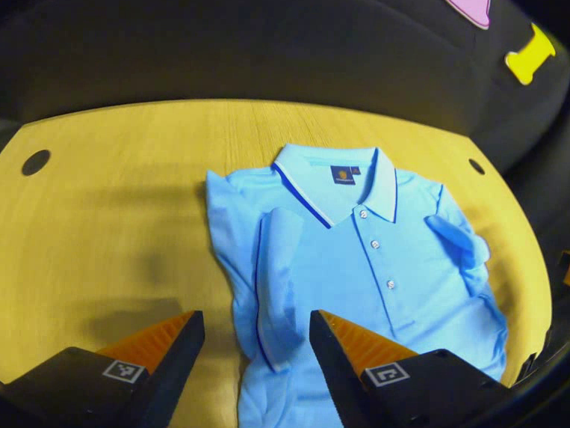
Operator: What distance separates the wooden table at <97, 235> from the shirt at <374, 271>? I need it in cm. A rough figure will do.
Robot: They're about 27cm apart.
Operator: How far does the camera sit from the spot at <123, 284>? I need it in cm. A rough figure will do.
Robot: 16cm or so.
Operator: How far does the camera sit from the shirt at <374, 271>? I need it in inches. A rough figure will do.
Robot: Estimated at 8in.
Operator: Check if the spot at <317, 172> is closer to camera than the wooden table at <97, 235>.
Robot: No.
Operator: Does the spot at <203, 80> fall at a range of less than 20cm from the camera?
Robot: No.
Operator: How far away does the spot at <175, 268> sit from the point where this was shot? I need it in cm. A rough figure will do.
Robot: Roughly 18cm from the viewpoint.
